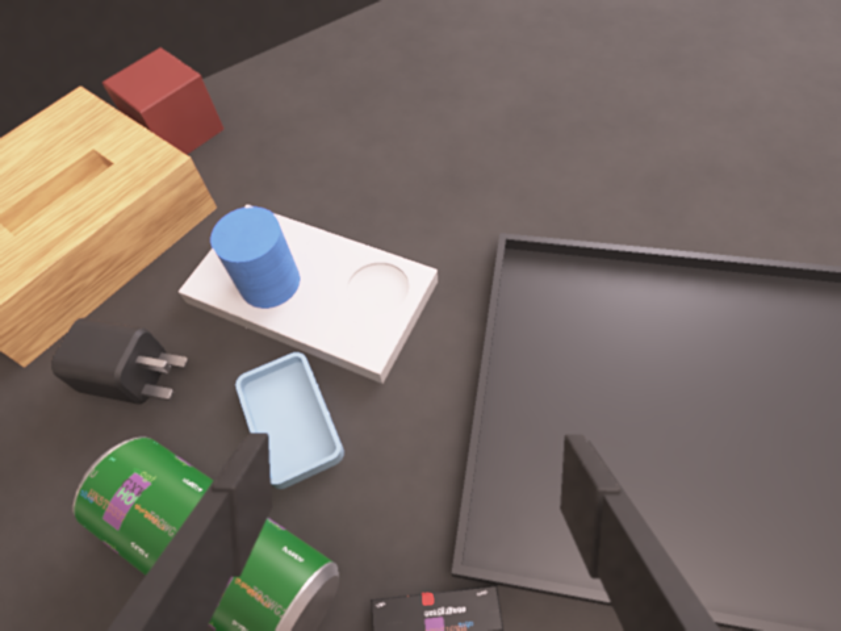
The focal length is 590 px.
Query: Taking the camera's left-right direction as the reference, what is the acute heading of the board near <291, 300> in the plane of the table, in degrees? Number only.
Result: 25
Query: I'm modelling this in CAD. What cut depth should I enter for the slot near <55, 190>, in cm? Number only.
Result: 1.6
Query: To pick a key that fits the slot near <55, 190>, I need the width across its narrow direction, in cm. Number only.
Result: 2.6
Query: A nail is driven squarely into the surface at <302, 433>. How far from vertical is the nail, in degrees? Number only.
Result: 0
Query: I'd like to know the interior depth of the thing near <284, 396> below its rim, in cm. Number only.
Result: 0.8
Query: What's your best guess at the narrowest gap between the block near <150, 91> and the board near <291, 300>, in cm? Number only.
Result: 9.4
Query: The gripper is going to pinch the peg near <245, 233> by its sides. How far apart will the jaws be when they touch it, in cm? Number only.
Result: 4.2
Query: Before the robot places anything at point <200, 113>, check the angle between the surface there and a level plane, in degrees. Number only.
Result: 90
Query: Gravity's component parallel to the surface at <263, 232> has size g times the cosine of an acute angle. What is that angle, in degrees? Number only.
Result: 90
